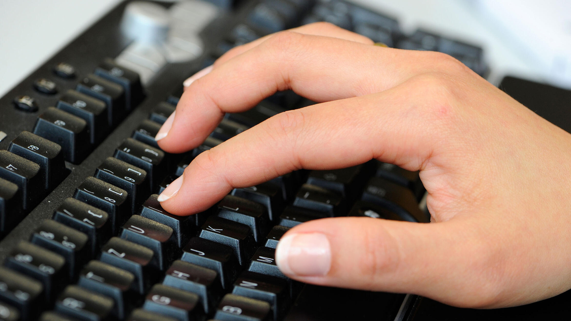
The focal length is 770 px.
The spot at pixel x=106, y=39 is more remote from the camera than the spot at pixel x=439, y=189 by 5.0 cm.
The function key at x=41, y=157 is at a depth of 20.6 cm.
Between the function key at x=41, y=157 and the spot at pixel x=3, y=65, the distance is 5.5 cm.
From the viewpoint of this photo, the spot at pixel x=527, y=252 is 20.0 cm away.
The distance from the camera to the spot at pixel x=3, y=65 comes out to 24.5 cm.
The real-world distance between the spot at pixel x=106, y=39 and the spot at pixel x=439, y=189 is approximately 12.4 cm.
